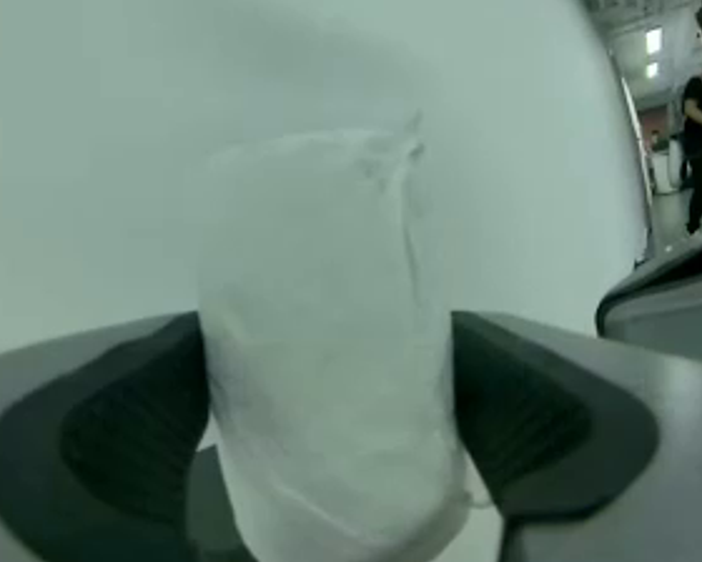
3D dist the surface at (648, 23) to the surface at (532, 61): 441.0 cm
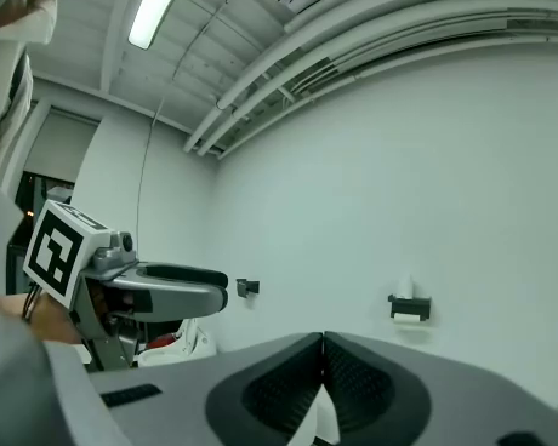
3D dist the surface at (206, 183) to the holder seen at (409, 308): 246.2 cm
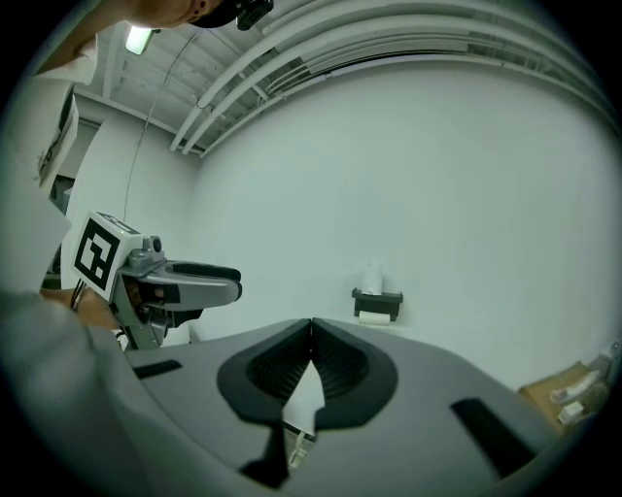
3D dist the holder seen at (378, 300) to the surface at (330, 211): 40.8 cm
